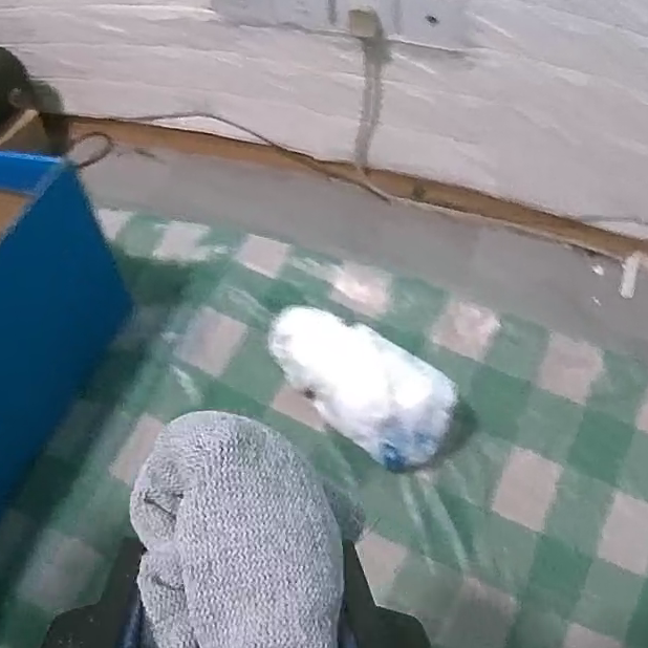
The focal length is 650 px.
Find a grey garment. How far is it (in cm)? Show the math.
Location: (237, 521)
Endpoints: (142, 600), (341, 600)
Apparent size = 341 - 142 = 199 px
Physical size: about 3.1 cm
Depth = focal length * physical size / apparent size = 650 * 3.1 / 199 = 10.1 cm
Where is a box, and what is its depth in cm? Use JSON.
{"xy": [9, 341], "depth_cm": 28.4}
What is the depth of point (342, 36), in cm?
74.6
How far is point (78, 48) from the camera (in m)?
0.94
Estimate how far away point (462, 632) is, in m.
0.27
